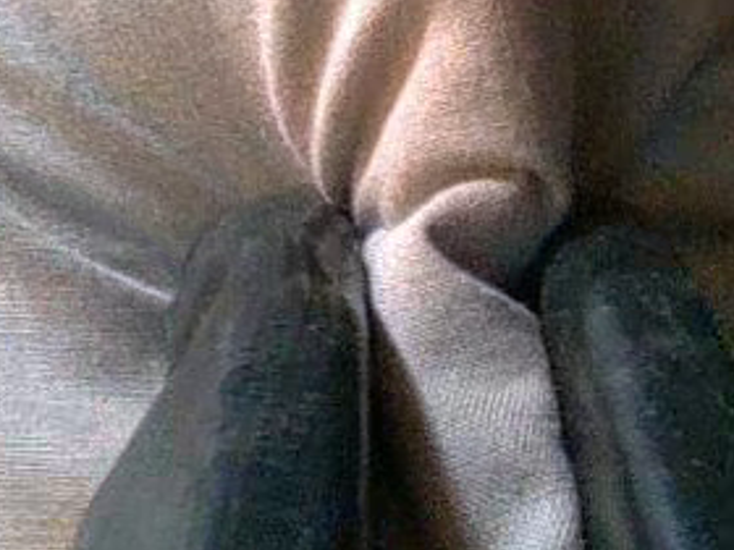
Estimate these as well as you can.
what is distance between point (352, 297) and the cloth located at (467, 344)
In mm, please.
9 mm
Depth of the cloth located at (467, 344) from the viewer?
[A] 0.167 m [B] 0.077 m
[B] 0.077 m
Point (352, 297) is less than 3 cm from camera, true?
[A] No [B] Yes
[A] No
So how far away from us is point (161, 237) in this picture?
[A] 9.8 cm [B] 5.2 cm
[A] 9.8 cm
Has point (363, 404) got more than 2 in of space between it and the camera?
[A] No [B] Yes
[B] Yes
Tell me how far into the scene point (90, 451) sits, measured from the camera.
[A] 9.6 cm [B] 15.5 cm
[A] 9.6 cm
